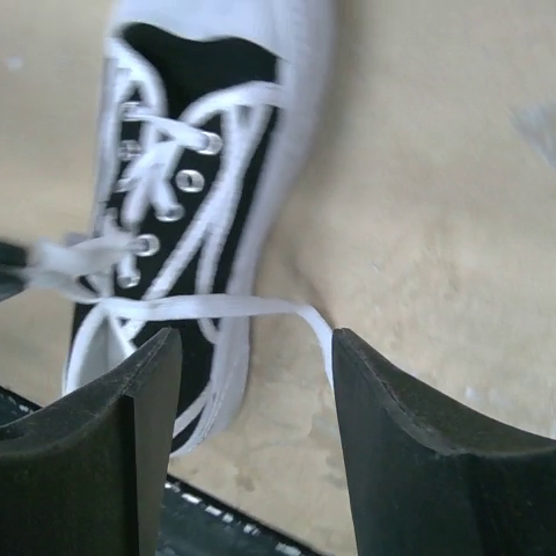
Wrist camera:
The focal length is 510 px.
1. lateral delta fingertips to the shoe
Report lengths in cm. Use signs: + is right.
-1.5
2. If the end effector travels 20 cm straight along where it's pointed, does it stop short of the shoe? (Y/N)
N
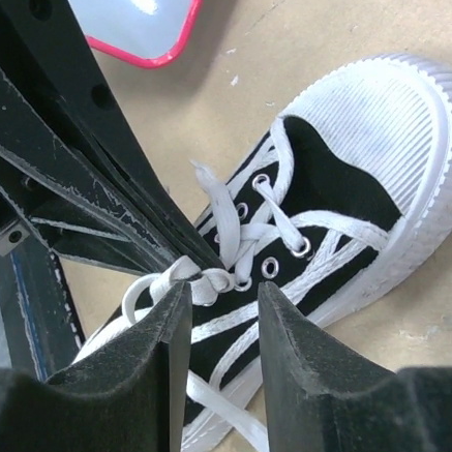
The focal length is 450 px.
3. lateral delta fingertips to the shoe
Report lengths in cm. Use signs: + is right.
+4.5
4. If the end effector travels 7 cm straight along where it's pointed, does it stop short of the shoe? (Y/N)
N
